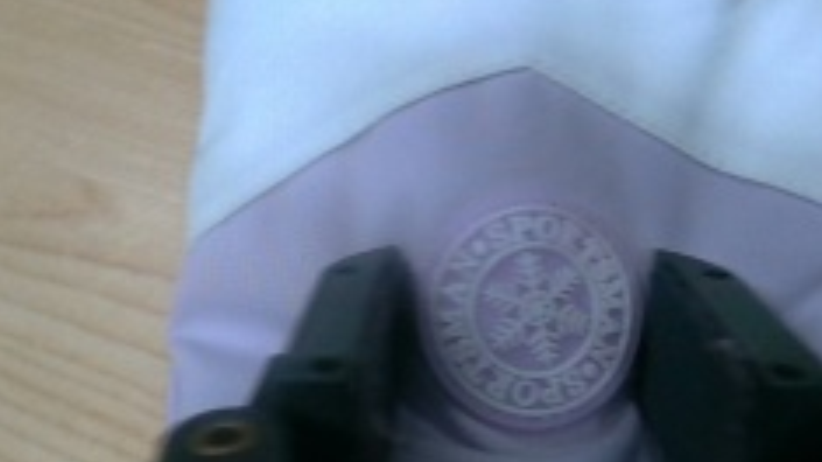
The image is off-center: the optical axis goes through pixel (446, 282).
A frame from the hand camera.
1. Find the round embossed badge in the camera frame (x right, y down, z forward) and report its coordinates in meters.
0.010, 0.001, 0.091
